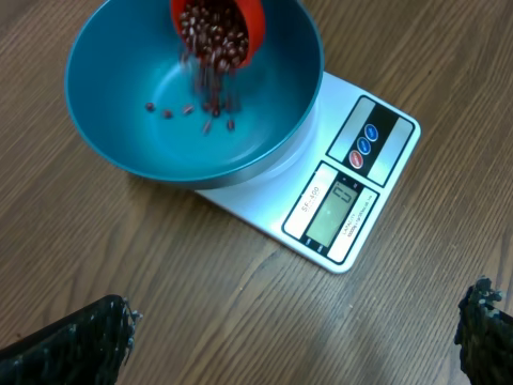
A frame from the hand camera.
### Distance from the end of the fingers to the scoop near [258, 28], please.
7.9 inches

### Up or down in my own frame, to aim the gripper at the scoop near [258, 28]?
up

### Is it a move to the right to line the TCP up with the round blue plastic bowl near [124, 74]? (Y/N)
N

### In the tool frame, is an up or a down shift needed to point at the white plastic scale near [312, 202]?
down

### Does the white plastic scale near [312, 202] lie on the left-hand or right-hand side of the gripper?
right

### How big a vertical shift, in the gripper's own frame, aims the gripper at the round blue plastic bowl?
up 1.5 inches

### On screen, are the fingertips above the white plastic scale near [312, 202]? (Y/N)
N

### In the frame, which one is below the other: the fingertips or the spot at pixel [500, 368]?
the spot at pixel [500, 368]

